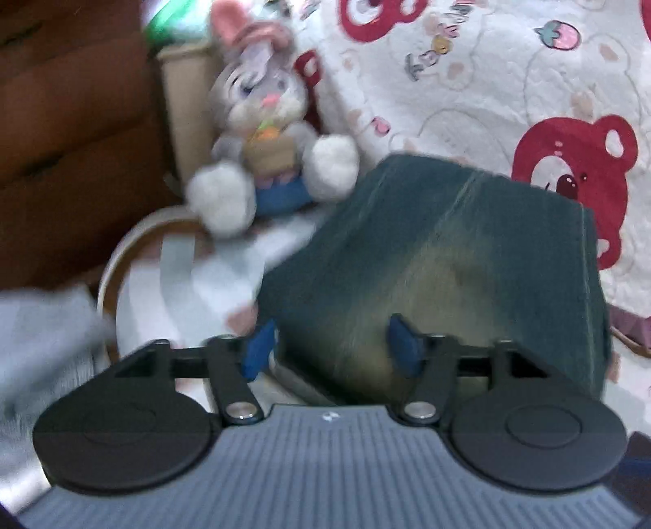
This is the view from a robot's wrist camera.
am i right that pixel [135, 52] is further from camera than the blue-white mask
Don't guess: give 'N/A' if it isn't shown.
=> N/A
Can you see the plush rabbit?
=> yes
